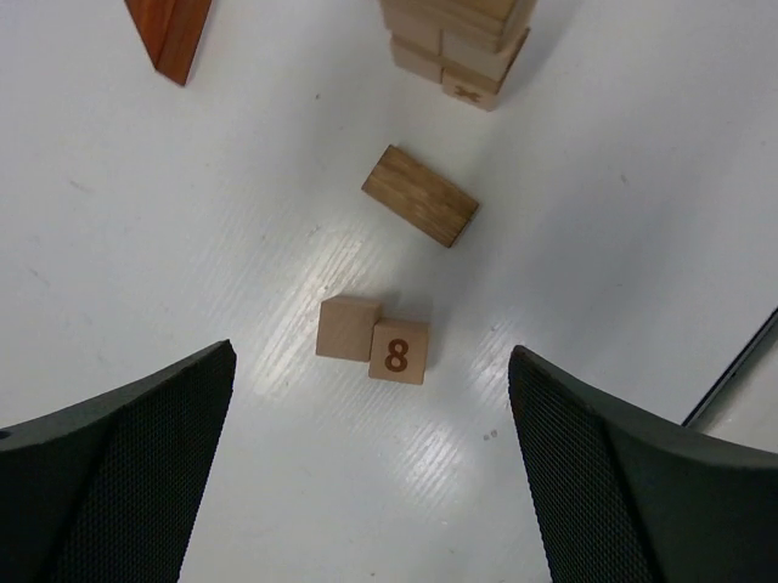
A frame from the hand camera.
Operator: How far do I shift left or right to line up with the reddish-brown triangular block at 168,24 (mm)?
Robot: The arm's lateral step to align the jaws with the reddish-brown triangular block at 168,24 is 114 millimeters left.
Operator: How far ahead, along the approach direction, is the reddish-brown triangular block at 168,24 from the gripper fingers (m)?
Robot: The forward offset of the reddish-brown triangular block at 168,24 from the gripper's fingertips along the approach axis is 0.189 meters.
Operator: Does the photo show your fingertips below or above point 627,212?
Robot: In the photo, the fingertips are below point 627,212.
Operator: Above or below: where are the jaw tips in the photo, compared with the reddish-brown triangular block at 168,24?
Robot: In the photo, the jaw tips are below the reddish-brown triangular block at 168,24.
